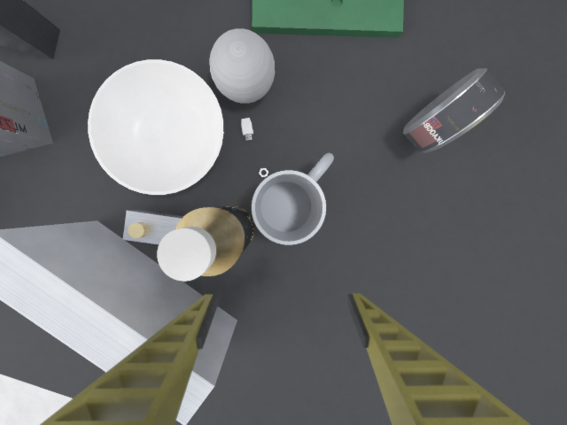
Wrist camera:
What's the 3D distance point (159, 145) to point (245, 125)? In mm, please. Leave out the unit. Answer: 102
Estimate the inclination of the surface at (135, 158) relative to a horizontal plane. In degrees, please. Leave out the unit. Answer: 40
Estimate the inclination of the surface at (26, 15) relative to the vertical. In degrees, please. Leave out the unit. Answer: 0
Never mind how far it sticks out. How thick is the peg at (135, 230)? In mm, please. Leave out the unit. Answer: 16
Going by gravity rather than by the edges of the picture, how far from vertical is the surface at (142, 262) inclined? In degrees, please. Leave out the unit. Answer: 0
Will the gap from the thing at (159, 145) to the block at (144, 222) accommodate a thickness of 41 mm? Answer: no
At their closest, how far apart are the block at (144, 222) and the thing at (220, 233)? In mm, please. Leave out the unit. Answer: 25
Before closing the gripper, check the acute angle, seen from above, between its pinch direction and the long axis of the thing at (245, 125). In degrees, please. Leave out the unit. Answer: 81
